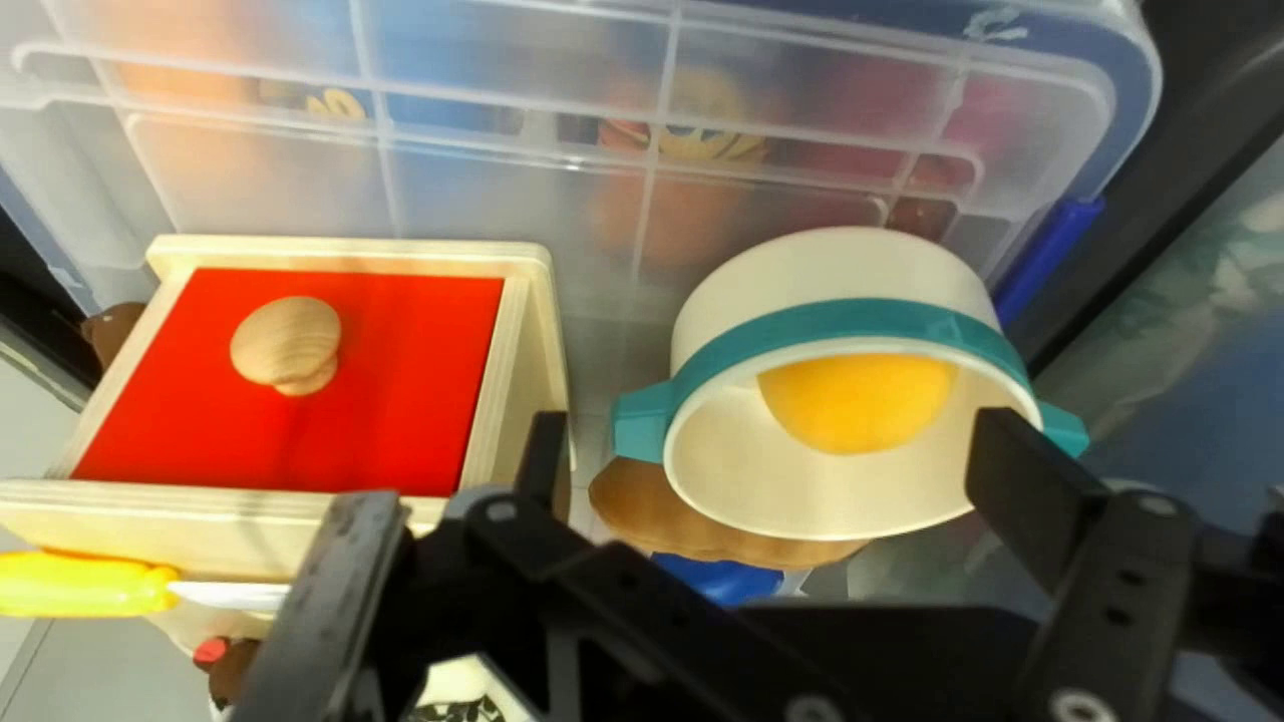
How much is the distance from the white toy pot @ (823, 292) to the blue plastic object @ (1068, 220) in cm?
9.4
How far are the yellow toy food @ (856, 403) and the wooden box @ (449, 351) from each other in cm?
13.5
